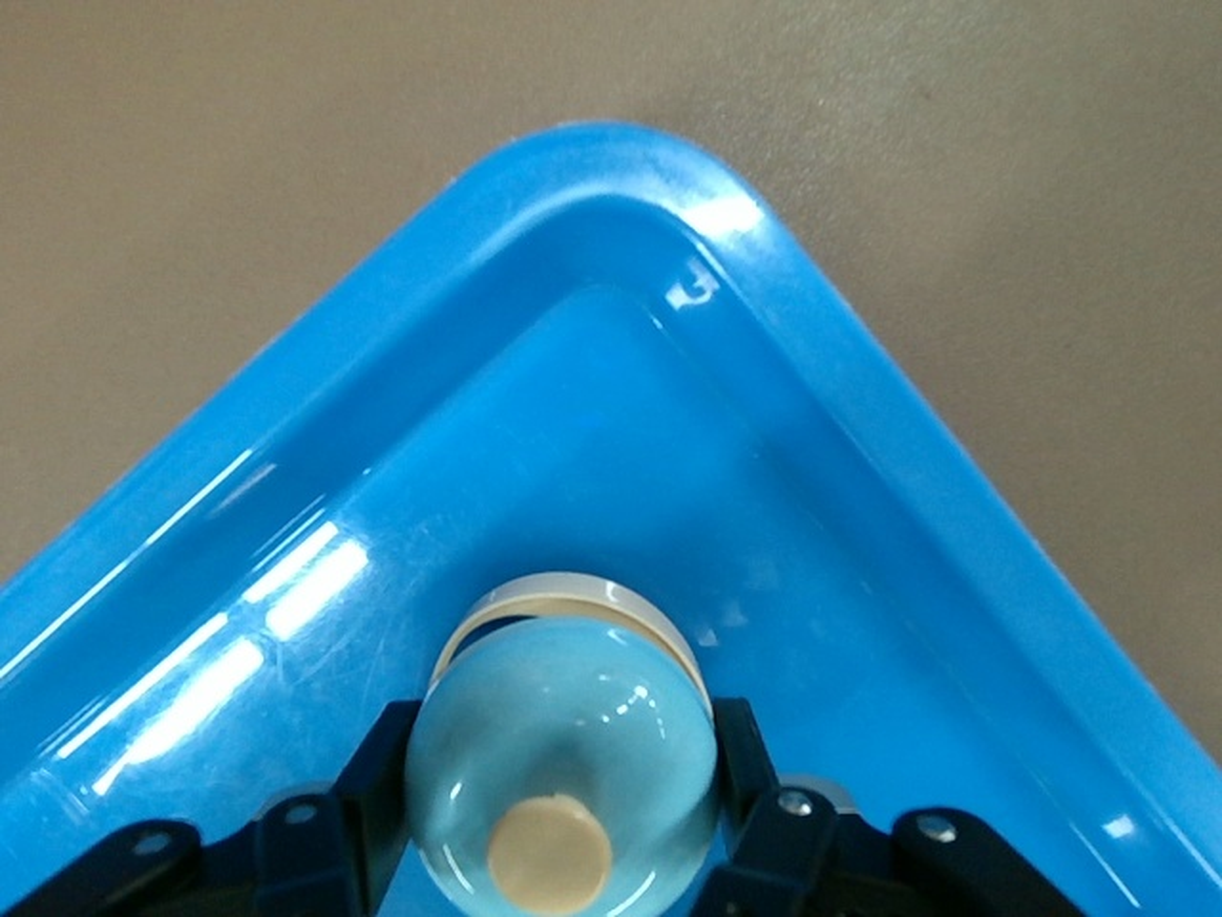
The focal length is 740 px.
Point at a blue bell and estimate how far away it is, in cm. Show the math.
Pixel: (575, 709)
Edges: (409, 744), (716, 744)
Apparent span = 716 - 409 = 307 px
True span ≈ 5.5 cm
Depth = focal length · true span / apparent span = 740 · 5.5 / 307 = 13.3 cm
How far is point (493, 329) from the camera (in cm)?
14.8
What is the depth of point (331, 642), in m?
0.165
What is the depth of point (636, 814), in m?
0.121
